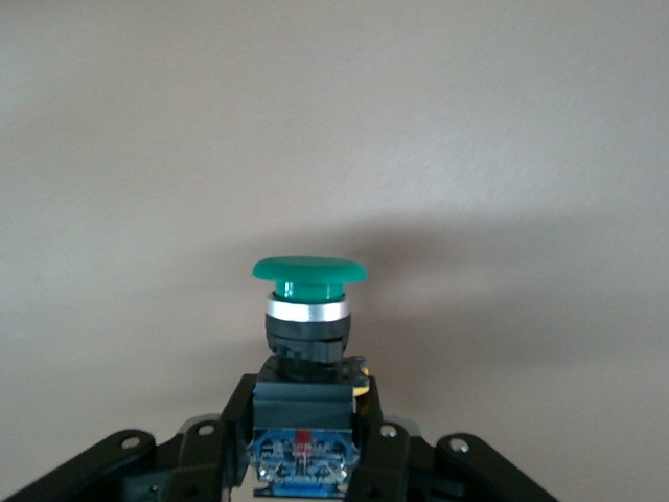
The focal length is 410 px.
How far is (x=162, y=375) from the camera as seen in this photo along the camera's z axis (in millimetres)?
271

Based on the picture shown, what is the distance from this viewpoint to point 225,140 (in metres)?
0.249

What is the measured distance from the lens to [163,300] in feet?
0.871

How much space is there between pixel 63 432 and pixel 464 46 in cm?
36.7

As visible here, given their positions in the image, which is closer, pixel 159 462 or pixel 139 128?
pixel 159 462

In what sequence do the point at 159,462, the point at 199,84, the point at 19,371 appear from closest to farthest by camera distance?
the point at 159,462 → the point at 199,84 → the point at 19,371

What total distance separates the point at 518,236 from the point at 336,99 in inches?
5.15

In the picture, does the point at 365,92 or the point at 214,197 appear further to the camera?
the point at 214,197

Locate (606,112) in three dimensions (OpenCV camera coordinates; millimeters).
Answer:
(144, -75, 214)

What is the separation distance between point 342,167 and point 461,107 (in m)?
0.075

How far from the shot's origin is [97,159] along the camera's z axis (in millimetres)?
264

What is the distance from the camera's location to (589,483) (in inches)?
9.14

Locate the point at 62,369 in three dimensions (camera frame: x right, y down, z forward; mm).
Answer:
(-194, 83, 283)

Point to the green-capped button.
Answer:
[309,275]

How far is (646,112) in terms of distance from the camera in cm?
21.1

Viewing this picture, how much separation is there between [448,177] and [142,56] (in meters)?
0.204

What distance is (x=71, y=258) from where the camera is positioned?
27.4cm

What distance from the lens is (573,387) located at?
0.229 metres
